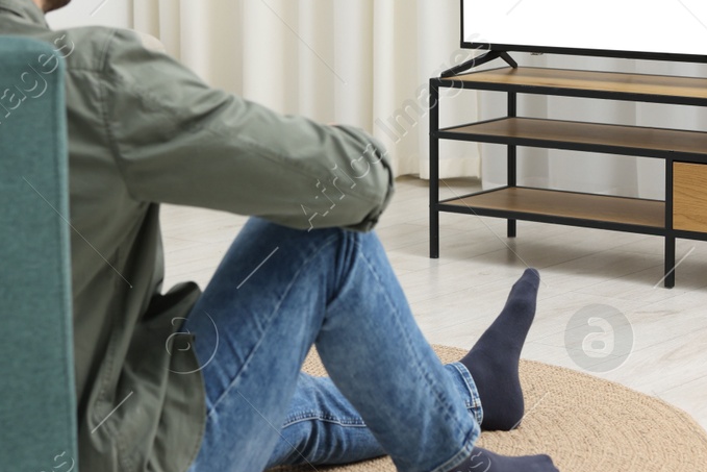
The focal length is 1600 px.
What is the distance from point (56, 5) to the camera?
1.75m

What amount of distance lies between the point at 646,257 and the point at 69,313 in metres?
2.52

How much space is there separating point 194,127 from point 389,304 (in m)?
0.43

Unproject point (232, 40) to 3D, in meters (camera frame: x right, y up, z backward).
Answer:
(-0.39, 0.63, -5.09)

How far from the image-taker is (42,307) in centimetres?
144

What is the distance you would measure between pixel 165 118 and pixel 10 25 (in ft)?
0.67

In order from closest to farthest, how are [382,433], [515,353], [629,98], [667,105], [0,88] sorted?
[0,88] < [382,433] < [515,353] < [629,98] < [667,105]

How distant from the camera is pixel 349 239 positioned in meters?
1.81

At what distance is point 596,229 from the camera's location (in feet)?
13.2

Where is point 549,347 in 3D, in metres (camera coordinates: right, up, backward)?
(0.36, -0.21, -2.99)

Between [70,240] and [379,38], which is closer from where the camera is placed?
[70,240]

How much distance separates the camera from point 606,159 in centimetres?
428

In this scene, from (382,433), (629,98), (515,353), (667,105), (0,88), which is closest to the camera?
(0,88)

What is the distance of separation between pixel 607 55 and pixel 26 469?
2.36 m

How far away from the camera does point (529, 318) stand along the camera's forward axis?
2.37 m

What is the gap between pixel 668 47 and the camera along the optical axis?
353cm

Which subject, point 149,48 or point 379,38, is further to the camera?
point 379,38

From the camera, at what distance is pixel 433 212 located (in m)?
3.74

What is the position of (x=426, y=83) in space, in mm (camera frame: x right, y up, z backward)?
(215, 449, -4703)

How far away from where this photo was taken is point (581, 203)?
3.76m

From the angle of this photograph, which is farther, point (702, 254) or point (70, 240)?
point (702, 254)

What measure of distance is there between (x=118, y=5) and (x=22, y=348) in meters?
3.83

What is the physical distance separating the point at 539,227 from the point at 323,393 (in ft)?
6.61
